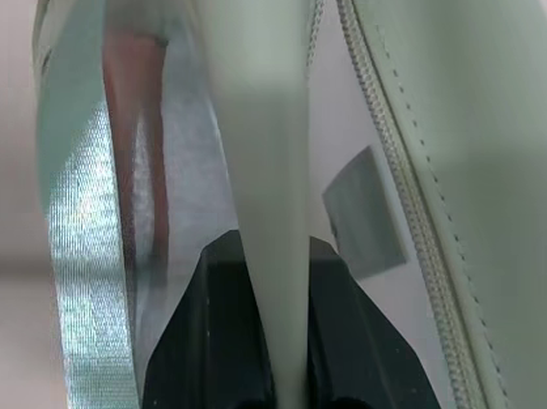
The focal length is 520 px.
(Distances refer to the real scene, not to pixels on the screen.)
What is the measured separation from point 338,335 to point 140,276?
6.6 centimetres

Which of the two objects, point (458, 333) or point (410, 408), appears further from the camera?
point (458, 333)

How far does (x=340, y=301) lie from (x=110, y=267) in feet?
0.212

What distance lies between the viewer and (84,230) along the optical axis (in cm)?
11.2

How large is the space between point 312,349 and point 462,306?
3.7 cm

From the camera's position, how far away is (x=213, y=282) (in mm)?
68

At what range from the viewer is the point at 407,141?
3.66 inches

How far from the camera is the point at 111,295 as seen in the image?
11.4 centimetres

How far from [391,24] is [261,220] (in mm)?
55

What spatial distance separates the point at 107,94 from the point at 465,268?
79 mm

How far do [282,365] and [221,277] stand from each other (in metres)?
0.014

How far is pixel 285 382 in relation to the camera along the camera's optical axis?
0.205 ft

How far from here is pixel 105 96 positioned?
0.108 meters

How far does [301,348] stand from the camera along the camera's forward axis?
6.4cm

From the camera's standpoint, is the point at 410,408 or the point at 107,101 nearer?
the point at 410,408

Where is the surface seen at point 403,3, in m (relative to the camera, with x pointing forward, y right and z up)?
(0.102, 0.025, 0.039)

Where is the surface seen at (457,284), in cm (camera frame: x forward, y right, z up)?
(9.0, 3.0, -1.3)

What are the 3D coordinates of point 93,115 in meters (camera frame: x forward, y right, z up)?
(0.109, -0.039, 0.020)

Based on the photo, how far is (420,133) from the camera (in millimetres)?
93

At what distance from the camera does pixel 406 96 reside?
9.5cm
